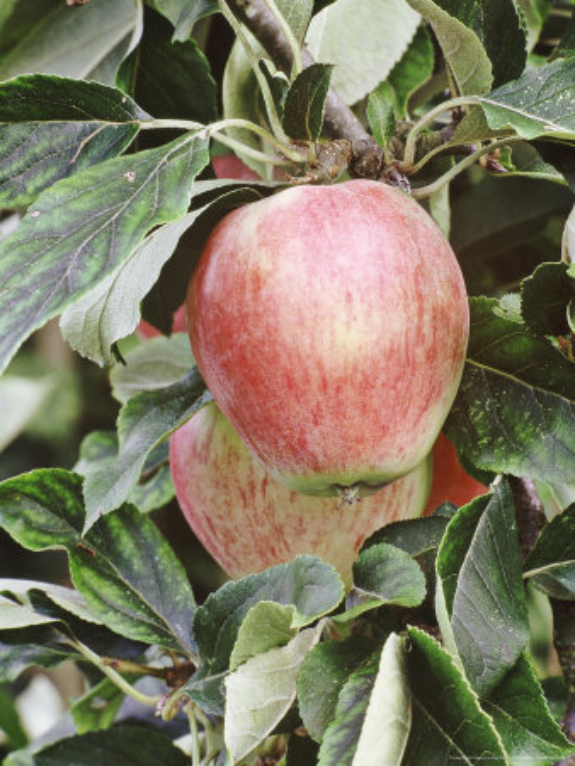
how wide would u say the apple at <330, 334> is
~2.8in
